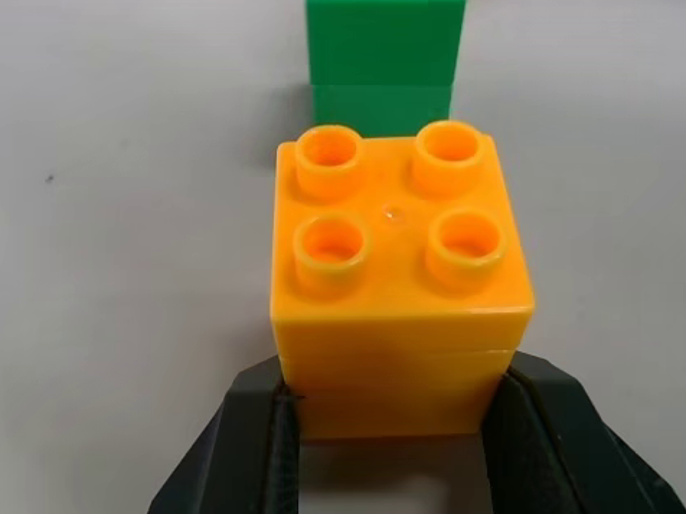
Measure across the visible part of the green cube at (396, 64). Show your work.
Physical span ≈ 3.1 cm
Edges: (309, 64), (456, 64)
Apparent span = 456 - 309 = 147 px
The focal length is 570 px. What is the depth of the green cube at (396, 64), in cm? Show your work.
Distance from the camera = focal length · physical span / apparent span = 570 · 3.1 / 147 = 12.0 cm
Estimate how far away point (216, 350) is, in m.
0.097
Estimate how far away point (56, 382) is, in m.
0.100
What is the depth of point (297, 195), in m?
0.084
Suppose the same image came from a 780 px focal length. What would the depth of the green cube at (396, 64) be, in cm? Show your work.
Distance from the camera = focal length · physical span / apparent span = 780 · 3.1 / 147 = 16.4 cm
